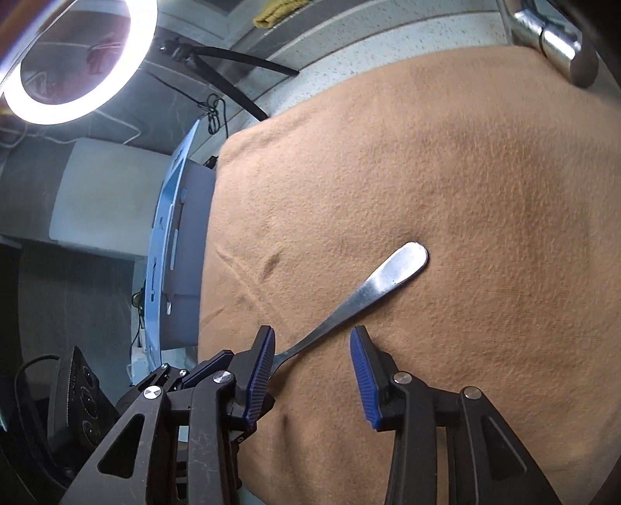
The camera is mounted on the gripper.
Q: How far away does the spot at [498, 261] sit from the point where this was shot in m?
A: The distance from the camera to the spot at [498, 261] is 0.085 m.
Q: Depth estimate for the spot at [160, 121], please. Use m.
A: Measured from the camera, the spot at [160, 121] is 0.388 m away.
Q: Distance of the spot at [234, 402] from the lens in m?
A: Along the camera's viewing axis, the spot at [234, 402] is 0.071 m out.
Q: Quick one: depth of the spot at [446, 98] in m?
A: Measured from the camera, the spot at [446, 98] is 0.102 m away.
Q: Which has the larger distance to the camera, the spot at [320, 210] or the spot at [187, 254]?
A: In this photo, of the spot at [320, 210] and the spot at [187, 254], the more distant one is the spot at [187, 254].
